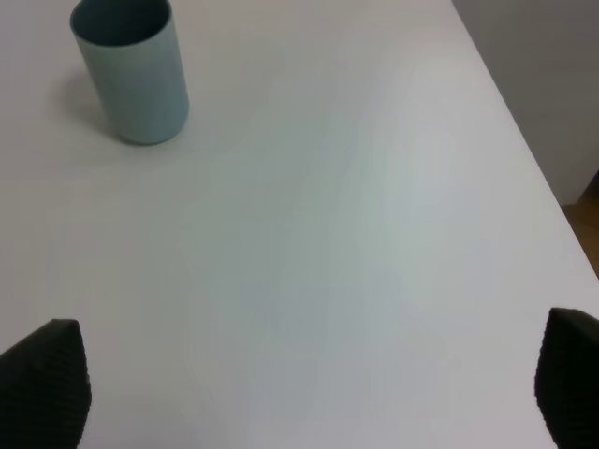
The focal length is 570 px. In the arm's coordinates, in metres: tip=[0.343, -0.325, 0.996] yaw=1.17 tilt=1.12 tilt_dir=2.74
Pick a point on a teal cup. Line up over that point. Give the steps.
Teal cup: at (132, 70)
Where the gripper would land: below the image
Gap right in the image ≈ -0.111 m
Gap up in the image ≈ 0.292 m
Image right, in the arm's axes = (cos(yaw), sin(yaw)) = (cos(1.17), sin(1.17)) = (0.390, 0.921)
Image up, in the arm's axes = (-sin(yaw), cos(yaw)) = (-0.921, 0.390)
Move = gap right * image right + gap up * image up = -0.111 * (0.390, 0.921) + 0.292 * (-0.921, 0.390) = (-0.312, 0.012) m
Goal = tip + move = (0.343, -0.325) + (-0.312, 0.012) = (0.031, -0.313) m
Length of the move = sqrt((-0.312)^2 + 0.012^2) = 0.312 m
Lined up before the move (within 0.02 m)? 0.312 >= 0.02, so no
